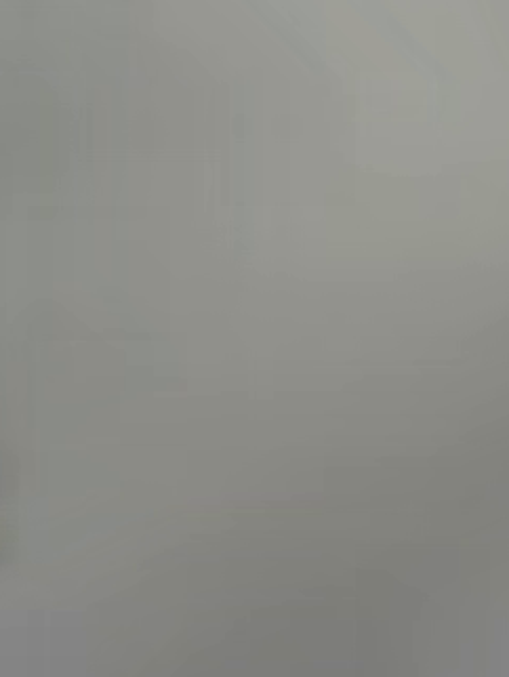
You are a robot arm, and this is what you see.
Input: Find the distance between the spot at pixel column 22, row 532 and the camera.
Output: roughly 36.3 cm
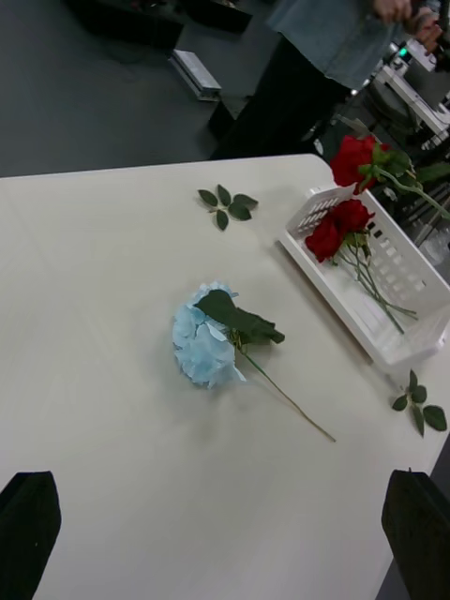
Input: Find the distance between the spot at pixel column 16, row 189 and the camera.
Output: roughly 50.2 cm
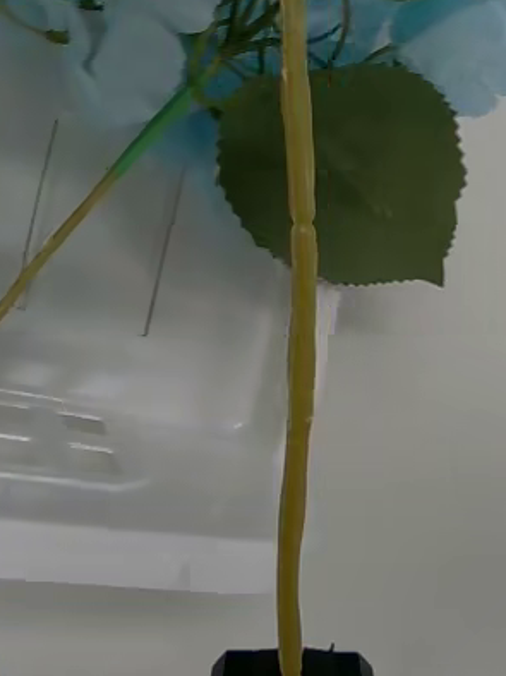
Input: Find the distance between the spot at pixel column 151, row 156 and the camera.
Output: roughly 27.4 cm
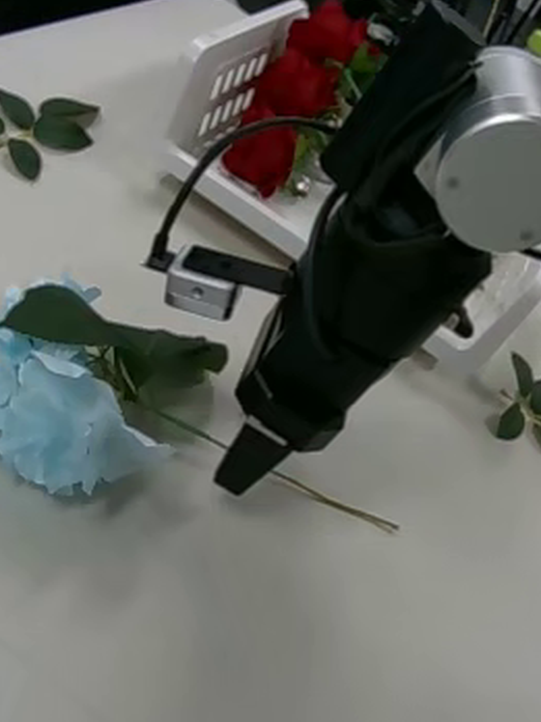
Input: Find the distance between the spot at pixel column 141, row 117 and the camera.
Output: roughly 82.1 cm
